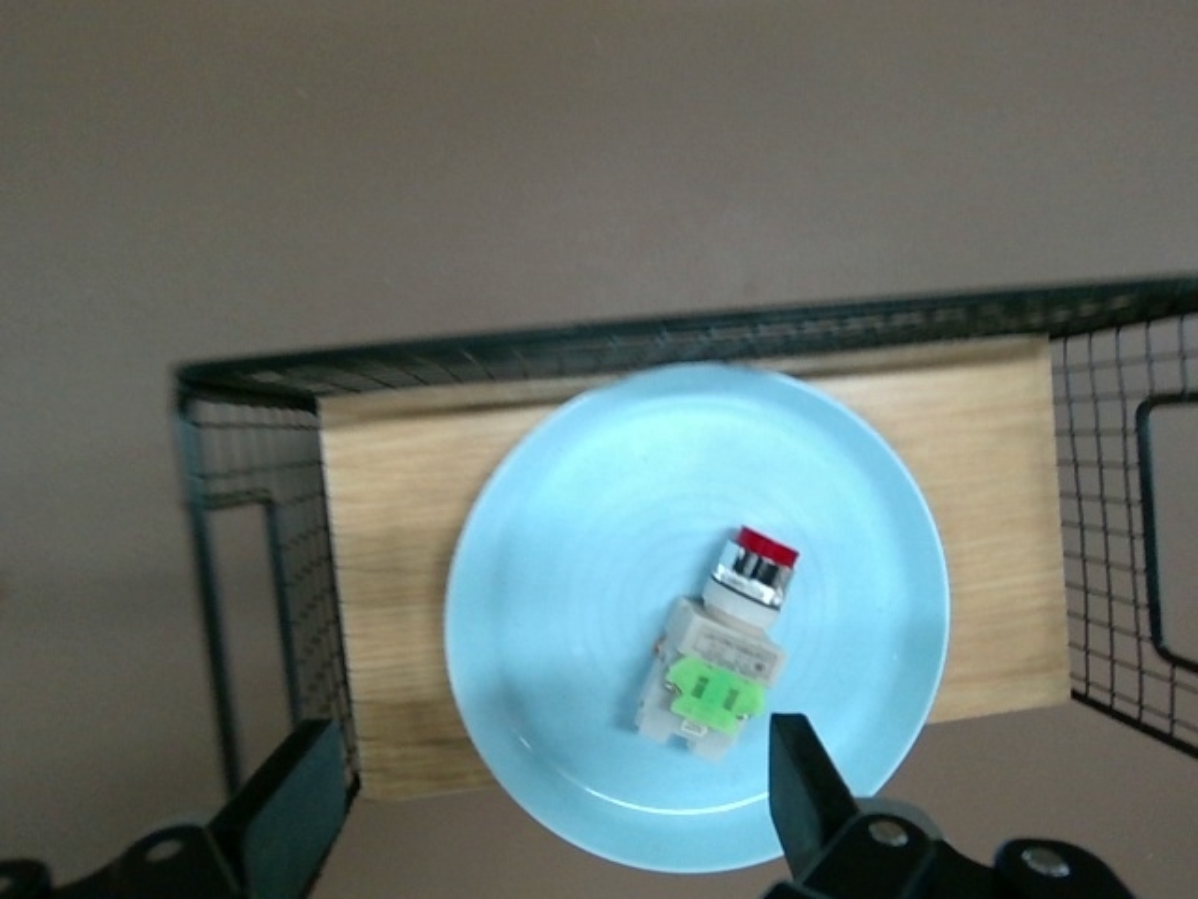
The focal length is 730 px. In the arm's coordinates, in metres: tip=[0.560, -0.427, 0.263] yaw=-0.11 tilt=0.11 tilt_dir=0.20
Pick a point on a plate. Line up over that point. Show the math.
Plate: pixel (562, 618)
Where the gripper would land: (549, 609)
Gap right in the image: about 0.005 m
Gap up in the image: about -0.005 m
Image right, in the arm's axes = (cos(yaw), sin(yaw)) = (cos(-0.11), sin(-0.11)) = (0.994, -0.110)
Image up, in the arm's axes = (-sin(yaw), cos(yaw)) = (0.110, 0.994)
Move = gap right * image right + gap up * image up = 0.005 * (0.994, -0.110) + (-0.005) * (0.110, 0.994) = (0.004, -0.006) m
Goal = tip + move = (0.560, -0.427) + (0.004, -0.006) = (0.564, -0.433) m
Length of the move = sqrt(0.004^2 + (-0.006)^2) = 0.007 m
Lined up before moving (within 0.02 m)? 0.007 < 0.02, so yes
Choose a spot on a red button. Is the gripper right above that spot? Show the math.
Red button: pixel (723, 656)
Where the gripper would land: (549, 609)
Gap right in the image: about 0.058 m
Gap up in the image: about -0.011 m
Image right, in the arm's axes = (cos(yaw), sin(yaw)) = (cos(-0.11), sin(-0.11)) = (0.994, -0.110)
Image up, in the arm's axes = (-sin(yaw), cos(yaw)) = (0.110, 0.994)
Move = gap right * image right + gap up * image up = 0.058 * (0.994, -0.110) + (-0.011) * (0.110, 0.994) = (0.056, -0.017) m
Goal = tip + move = (0.560, -0.427) + (0.056, -0.017) = (0.616, -0.444) m
Length of the move = sqrt(0.056^2 + (-0.017)^2) = 0.059 m
Lined up (within 0.02 m)? 0.059 >= 0.02, so no
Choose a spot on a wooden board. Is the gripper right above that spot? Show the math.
Wooden board: pixel (394, 562)
Where the gripper would land: (549, 609)
Gap right in the image: about -0.056 m
Gap up in the image: about 0.019 m
Image right, in the arm's axes = (cos(yaw), sin(yaw)) = (cos(-0.11), sin(-0.11)) = (0.994, -0.110)
Image up, in the arm's axes = (-sin(yaw), cos(yaw)) = (0.110, 0.994)
Move = gap right * image right + gap up * image up = -0.056 * (0.994, -0.110) + 0.019 * (0.110, 0.994) = (-0.054, 0.025) m
Goal = tip + move = (0.560, -0.427) + (-0.054, 0.025) = (0.506, -0.402) m
Length of the move = sqrt((-0.054)^2 + 0.025^2) = 0.060 m
Lined up (within 0.02 m)? 0.060 >= 0.02, so no
